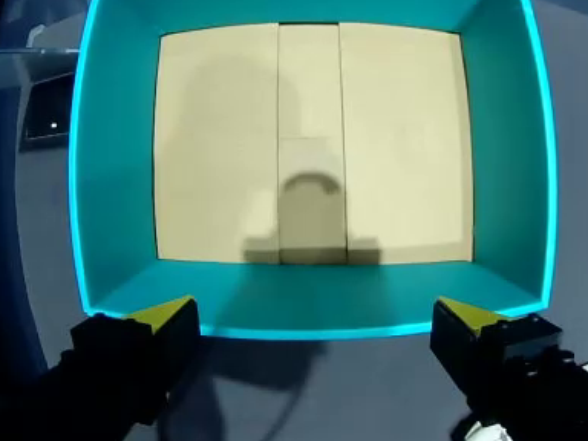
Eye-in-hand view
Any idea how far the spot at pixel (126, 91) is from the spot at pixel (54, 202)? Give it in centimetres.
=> 22.1 cm.
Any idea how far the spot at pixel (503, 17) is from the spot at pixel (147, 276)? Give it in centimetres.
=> 41.9 cm.
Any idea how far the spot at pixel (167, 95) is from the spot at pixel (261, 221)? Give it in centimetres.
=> 17.8 cm.
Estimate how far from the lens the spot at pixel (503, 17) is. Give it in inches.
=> 7.9 in.
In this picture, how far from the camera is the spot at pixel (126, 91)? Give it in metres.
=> 0.271 m.
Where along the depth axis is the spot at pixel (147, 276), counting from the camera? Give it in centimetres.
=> 30.3 cm.
